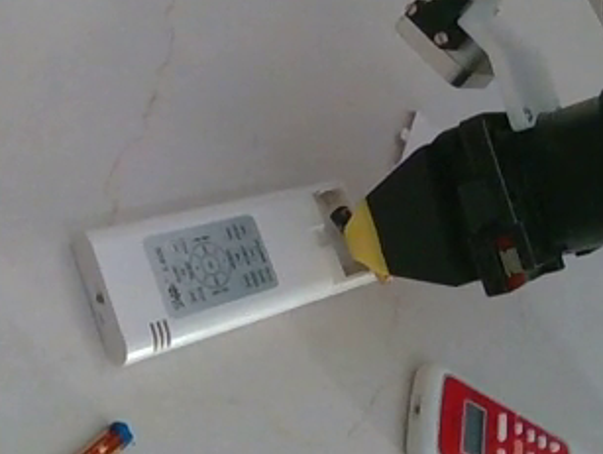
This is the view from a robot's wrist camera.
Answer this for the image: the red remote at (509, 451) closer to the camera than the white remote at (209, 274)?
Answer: no
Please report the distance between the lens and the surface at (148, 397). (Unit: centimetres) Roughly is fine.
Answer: ~31 centimetres
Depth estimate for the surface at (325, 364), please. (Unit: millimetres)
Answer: ~369 millimetres
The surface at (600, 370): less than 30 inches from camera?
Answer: yes
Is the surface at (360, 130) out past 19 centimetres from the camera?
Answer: yes
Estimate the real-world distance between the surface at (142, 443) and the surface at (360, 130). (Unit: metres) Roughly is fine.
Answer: ~0.22 metres
